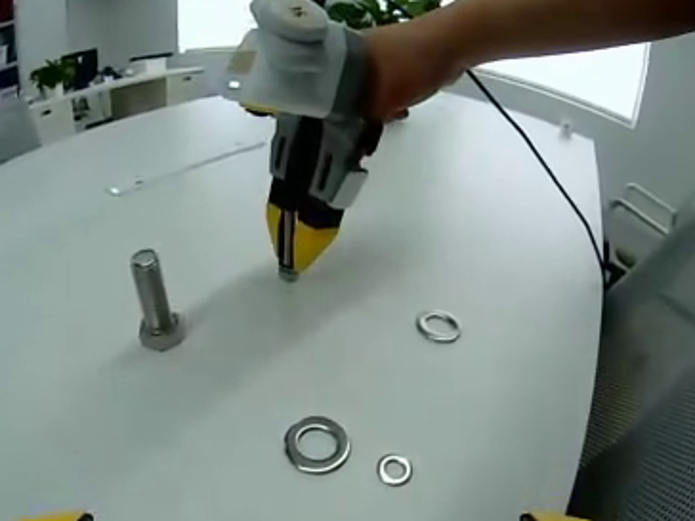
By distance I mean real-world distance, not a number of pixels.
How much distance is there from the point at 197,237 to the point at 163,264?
0.184 ft

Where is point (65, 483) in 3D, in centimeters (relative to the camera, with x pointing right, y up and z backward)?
(-15.0, -11.3, -15.1)

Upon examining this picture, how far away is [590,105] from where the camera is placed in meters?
2.140

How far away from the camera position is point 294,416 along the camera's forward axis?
0.216m

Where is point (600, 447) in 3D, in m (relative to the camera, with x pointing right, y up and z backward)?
(0.189, -0.120, -0.228)

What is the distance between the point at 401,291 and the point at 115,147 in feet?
2.212

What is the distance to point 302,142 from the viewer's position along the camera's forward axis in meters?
0.299

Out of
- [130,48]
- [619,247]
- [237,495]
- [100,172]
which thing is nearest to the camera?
[237,495]

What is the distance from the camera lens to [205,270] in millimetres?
338

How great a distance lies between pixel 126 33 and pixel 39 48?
3.282 feet

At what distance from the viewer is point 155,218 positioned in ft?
1.392

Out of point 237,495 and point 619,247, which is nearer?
point 237,495

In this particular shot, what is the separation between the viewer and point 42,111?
5.500 ft

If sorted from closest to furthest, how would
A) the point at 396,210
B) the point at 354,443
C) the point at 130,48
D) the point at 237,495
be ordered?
the point at 237,495 < the point at 354,443 < the point at 396,210 < the point at 130,48

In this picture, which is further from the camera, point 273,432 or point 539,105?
point 539,105

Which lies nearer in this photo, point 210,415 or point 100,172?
point 210,415

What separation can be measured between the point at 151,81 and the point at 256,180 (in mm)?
2943

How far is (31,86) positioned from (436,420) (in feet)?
11.285

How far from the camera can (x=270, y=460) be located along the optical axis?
189 millimetres

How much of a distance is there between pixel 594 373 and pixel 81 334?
1.345 ft

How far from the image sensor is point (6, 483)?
13.9 cm

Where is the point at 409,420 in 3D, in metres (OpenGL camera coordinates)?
(0.038, -0.093, -0.223)

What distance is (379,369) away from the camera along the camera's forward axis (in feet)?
0.846
